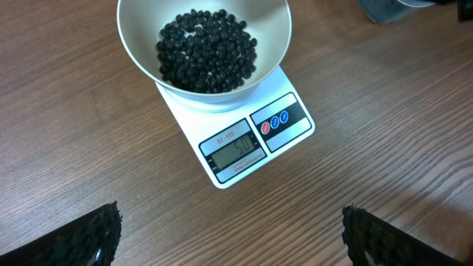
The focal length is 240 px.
- Would the hand remain short of the white bowl at <143, 15> following a 50 centimetres forward move along its axis?
- No.
- lateral offset of the scale at <240, 136> from the gripper fingers (cm)? Tell me briefly.
- For the scale at <240, 136>: 0.4 centimetres right.
- Please say if the white bowl at <143, 15> is on the left or right of the tool. Tell me briefly.
- The white bowl at <143, 15>? left.
- tell me up or down in the wrist image to point at the white bowl at <143, 15>
Answer in a sentence.
- I'd say up.
